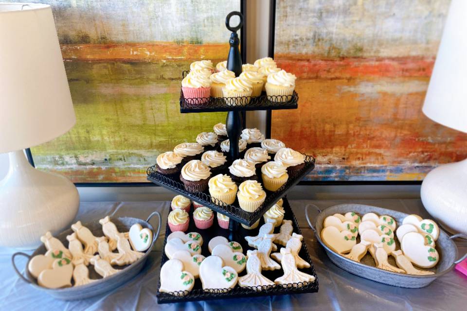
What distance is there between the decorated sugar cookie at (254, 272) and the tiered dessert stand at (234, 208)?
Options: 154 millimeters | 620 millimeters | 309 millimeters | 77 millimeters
154 millimeters
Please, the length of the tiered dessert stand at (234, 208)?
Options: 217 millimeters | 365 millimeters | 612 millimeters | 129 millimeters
612 millimeters
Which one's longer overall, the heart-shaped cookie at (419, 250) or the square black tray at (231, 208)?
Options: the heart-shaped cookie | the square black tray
the square black tray
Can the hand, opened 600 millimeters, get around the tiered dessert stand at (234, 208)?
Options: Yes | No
Yes
